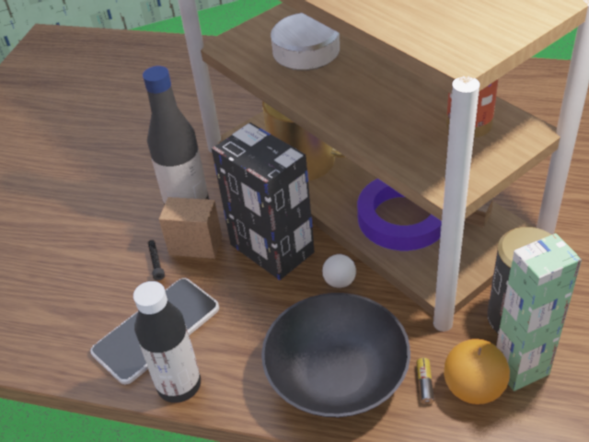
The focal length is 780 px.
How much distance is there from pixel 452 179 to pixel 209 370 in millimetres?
353

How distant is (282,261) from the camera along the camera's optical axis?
94.1 centimetres

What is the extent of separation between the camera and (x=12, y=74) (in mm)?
1332

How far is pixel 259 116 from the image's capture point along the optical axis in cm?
116.5

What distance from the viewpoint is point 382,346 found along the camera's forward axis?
860mm

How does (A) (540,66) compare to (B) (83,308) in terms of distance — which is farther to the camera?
(A) (540,66)

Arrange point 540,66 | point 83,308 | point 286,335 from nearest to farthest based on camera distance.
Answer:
point 286,335
point 83,308
point 540,66

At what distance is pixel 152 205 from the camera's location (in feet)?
3.513

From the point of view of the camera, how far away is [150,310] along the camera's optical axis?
0.747 m

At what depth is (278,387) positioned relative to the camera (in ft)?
2.668

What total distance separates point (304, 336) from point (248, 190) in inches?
6.99

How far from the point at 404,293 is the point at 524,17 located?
0.353 meters

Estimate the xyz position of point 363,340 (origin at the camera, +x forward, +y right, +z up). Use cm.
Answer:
(87.6, 7.8, -13.4)

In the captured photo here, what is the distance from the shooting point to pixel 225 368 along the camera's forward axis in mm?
872

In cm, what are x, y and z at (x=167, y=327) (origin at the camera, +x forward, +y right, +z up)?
(76.6, -12.5, -10.5)

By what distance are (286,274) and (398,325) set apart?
0.175 metres

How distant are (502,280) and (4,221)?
2.212 ft

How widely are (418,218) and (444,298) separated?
0.170m

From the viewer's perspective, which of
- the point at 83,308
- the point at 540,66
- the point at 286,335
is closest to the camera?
the point at 286,335

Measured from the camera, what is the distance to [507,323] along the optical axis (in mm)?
782

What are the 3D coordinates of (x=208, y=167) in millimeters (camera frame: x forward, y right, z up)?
(1119, -124, 78)
